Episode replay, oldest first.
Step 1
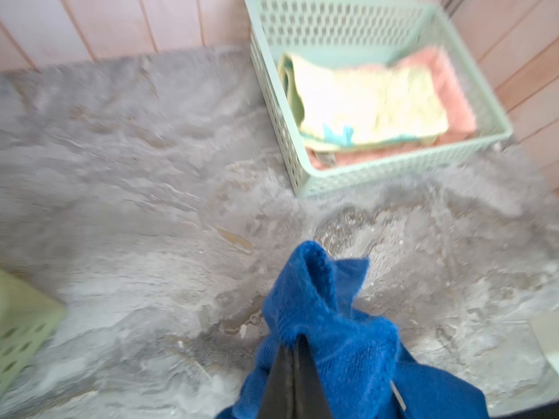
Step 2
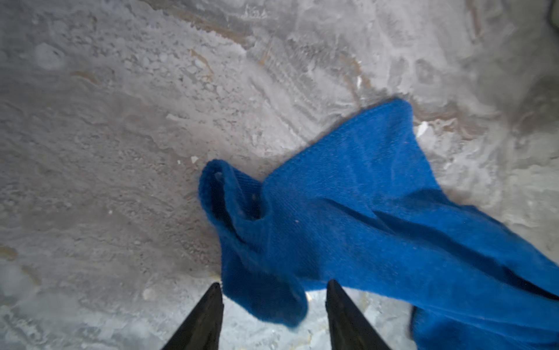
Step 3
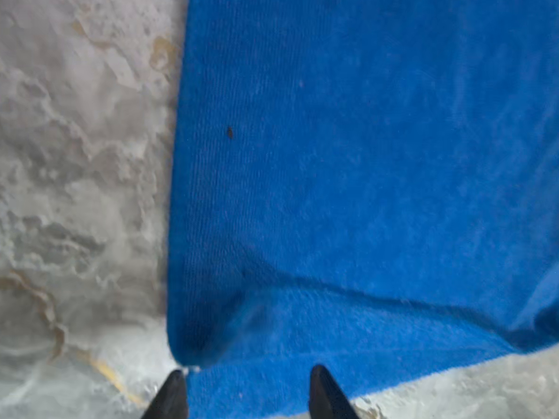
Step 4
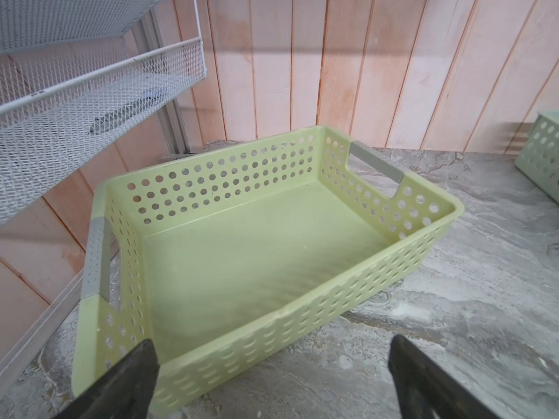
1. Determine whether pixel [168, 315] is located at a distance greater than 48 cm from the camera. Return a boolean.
false
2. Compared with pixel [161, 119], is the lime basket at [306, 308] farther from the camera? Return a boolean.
false
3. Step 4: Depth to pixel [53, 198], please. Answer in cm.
approximately 27.7 cm
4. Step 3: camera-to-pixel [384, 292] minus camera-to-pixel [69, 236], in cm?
approximately 6.2 cm
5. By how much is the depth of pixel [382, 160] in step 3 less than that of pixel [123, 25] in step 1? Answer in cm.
18.4 cm
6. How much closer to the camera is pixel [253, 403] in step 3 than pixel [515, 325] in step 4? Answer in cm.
7.6 cm
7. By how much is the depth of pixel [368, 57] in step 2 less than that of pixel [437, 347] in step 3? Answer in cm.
6.0 cm
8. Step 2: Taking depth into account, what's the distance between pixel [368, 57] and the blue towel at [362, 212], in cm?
approximately 9.4 cm
